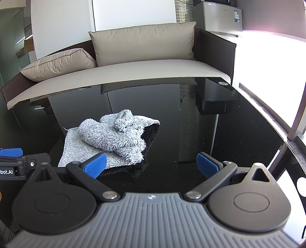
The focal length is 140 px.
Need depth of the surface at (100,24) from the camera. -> The depth is 125.0 cm.
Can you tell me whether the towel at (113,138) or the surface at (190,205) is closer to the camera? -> The surface at (190,205), it seems.
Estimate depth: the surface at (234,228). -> The camera is 3.5 cm from the surface at (234,228).
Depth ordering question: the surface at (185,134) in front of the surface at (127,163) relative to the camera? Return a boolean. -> False
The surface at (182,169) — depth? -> That's 19.0 cm.
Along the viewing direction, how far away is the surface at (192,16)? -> I'd say 137.2 cm.
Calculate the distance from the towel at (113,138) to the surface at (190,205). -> I'd say 17.0 cm.
